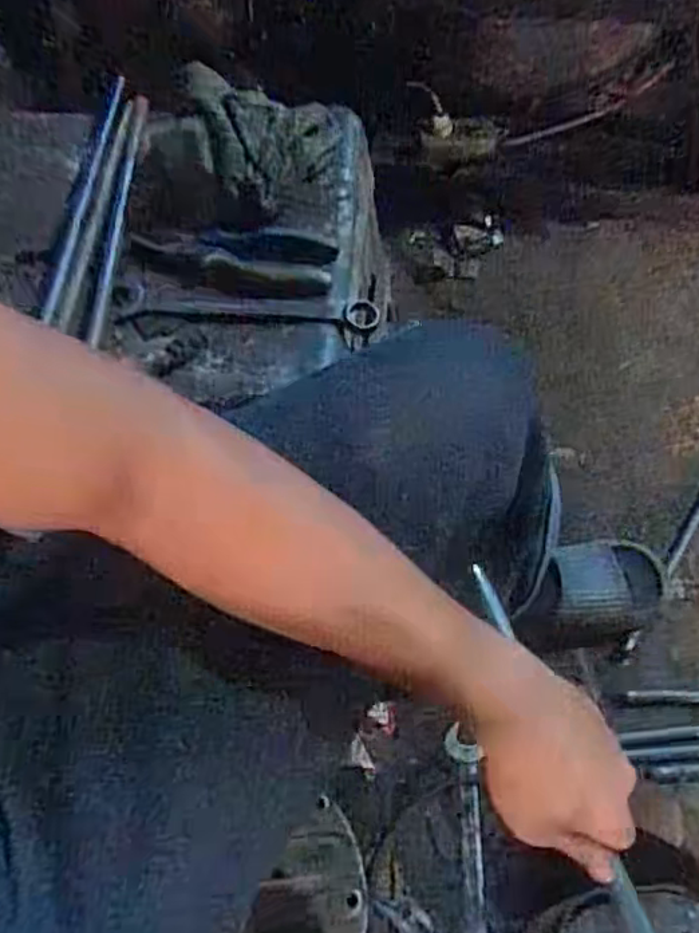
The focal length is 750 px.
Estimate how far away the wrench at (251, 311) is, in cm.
60.0
